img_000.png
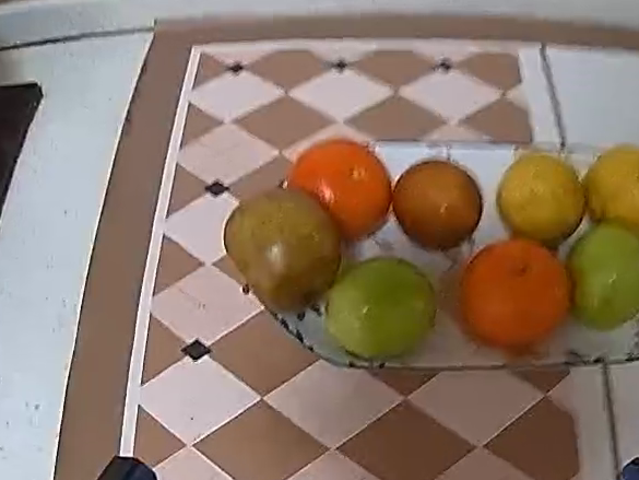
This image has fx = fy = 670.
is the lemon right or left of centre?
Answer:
right
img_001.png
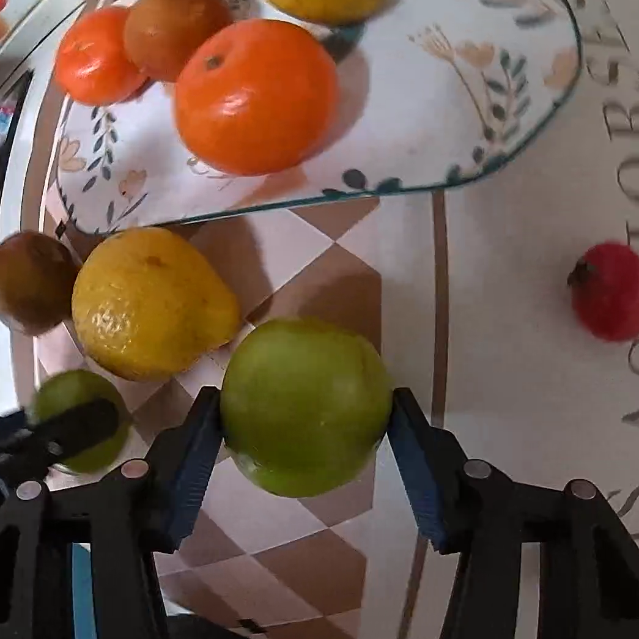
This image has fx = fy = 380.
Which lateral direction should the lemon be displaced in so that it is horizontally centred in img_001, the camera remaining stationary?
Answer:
right
